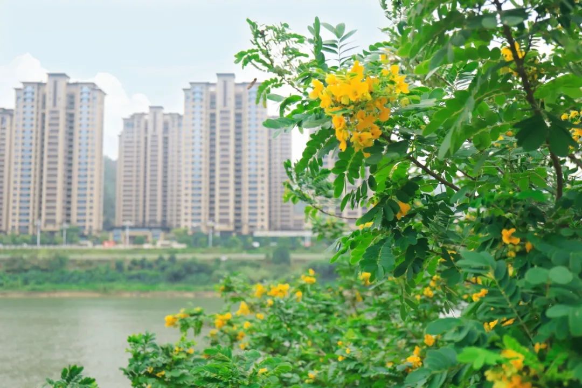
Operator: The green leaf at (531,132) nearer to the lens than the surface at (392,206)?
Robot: Yes
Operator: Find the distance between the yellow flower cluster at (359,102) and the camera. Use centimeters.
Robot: 101.2 centimeters
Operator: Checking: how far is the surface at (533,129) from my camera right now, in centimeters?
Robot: 92.2 centimeters
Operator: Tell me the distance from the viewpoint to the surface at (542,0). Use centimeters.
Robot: 89.7 centimeters
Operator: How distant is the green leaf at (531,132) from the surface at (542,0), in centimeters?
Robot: 18.2 centimeters
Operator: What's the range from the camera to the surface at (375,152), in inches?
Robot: 41.4 inches
